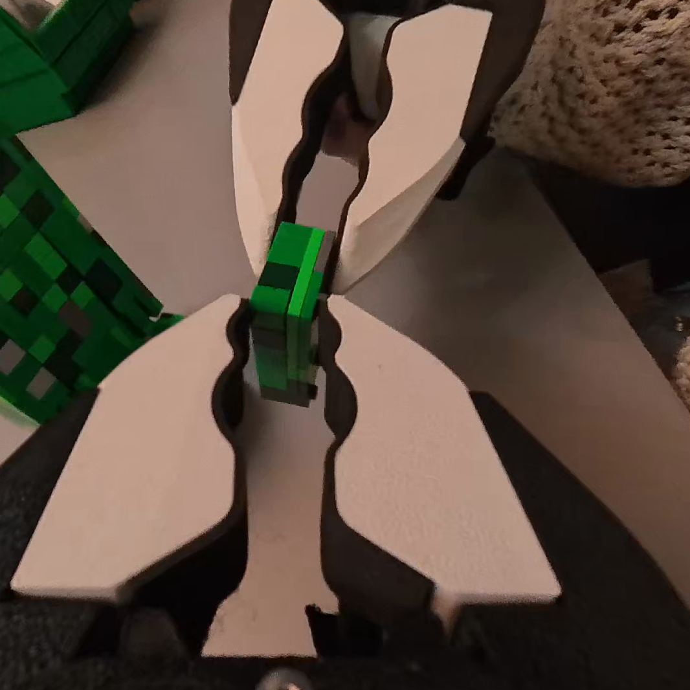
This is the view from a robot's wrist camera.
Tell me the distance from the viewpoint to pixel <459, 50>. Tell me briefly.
About 0.156 meters from the camera.
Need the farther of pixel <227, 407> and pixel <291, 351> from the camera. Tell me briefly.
Pixel <291, 351> sits farther back.
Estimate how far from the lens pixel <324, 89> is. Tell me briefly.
I'd estimate 0.163 meters.
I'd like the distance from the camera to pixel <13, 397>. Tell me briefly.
0.159 meters, roughly.
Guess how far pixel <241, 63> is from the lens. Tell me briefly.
It's about 0.160 meters away.
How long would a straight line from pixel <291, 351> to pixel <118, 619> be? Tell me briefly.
Straight line: 0.090 meters.
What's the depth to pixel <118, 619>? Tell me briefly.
About 0.060 meters from the camera.
